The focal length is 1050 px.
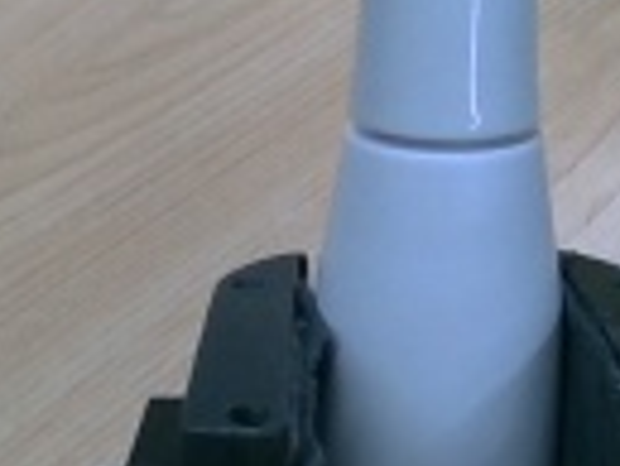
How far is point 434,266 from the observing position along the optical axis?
0.08 meters

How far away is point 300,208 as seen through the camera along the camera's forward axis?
0.23 m

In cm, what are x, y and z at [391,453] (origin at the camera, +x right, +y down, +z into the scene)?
(0.7, 1.9, 8.8)

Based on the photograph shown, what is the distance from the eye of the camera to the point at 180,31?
0.853ft

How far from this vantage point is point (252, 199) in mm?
236

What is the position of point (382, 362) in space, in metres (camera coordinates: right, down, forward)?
(0.006, 0.011, 0.087)

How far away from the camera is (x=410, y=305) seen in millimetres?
85

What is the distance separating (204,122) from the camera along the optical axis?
0.810 feet

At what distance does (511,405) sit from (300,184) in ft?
0.50

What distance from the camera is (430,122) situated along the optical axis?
0.271 ft

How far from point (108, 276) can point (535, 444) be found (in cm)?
15.7

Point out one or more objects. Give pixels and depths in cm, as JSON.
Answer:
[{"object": "white electric toothbrush", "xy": [434, 305], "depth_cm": 8.4}]

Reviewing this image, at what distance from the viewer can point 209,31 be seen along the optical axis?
25.9 cm
